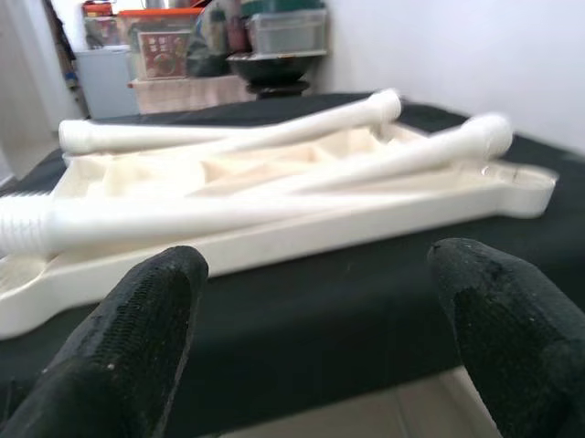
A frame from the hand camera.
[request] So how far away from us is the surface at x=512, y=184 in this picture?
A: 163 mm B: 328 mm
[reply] B
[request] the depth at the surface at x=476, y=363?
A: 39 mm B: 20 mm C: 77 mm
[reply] C
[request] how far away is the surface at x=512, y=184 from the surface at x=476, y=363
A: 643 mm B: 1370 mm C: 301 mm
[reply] C
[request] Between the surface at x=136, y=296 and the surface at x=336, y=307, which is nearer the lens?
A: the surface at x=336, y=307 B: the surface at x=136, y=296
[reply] B
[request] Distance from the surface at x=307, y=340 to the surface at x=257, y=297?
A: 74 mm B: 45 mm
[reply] B
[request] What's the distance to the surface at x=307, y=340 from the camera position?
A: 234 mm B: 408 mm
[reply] A
